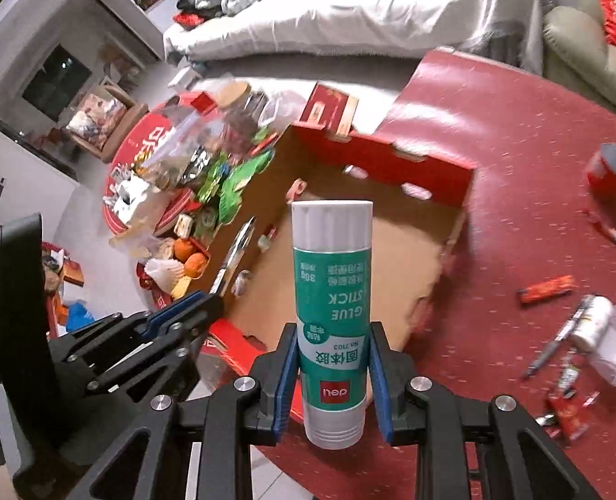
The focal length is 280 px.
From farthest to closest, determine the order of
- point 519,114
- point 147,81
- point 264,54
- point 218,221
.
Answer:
1. point 147,81
2. point 264,54
3. point 218,221
4. point 519,114

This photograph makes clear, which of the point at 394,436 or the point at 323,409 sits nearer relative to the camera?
the point at 394,436

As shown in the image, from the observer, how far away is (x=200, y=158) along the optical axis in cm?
61.9

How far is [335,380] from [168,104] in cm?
104.7

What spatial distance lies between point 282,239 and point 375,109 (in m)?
0.955

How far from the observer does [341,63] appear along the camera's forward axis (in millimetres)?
1240

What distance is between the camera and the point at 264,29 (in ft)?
3.931

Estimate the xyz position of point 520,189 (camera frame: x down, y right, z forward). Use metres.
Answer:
(-0.080, 0.264, 0.274)

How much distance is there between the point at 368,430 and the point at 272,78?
176.9 cm

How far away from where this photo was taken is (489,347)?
239 mm

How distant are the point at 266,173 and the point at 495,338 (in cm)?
33.6

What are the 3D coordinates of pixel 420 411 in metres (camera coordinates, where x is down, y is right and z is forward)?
(0.047, 0.031, 0.067)

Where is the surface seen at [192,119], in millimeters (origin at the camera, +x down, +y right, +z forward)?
(-321, -290, 602)

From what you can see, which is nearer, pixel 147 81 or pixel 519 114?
pixel 519 114

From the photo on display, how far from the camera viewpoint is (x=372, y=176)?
0.358 metres

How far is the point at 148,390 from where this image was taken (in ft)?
0.334

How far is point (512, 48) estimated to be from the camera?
56.6cm

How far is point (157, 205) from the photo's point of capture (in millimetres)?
717

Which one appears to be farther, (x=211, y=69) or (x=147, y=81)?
(x=147, y=81)

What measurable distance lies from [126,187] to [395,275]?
2.571 ft

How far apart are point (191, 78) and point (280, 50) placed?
4.073ft

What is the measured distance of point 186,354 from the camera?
11.8cm

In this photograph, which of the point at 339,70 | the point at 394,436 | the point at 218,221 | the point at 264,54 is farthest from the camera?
the point at 264,54
